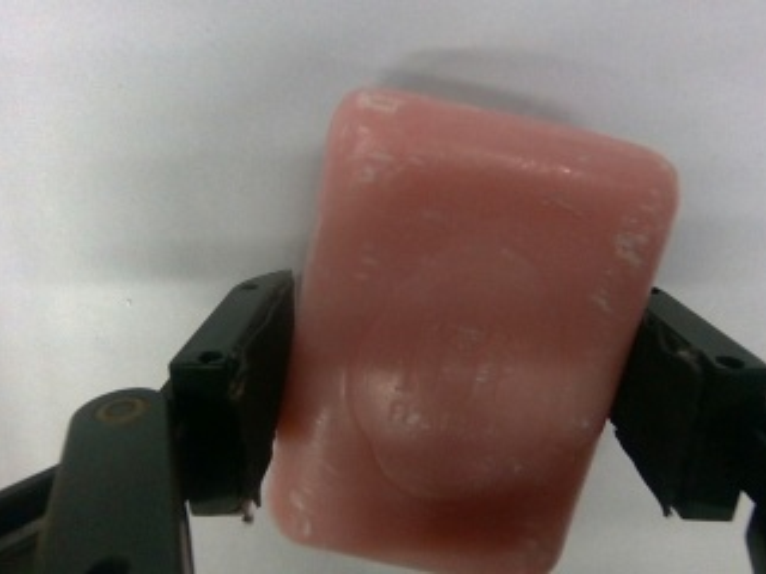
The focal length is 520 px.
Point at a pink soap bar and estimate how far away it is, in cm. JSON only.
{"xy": [496, 211], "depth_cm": 6.9}
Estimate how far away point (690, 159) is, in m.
0.10
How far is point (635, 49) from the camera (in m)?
0.10
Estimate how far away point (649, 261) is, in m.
0.07
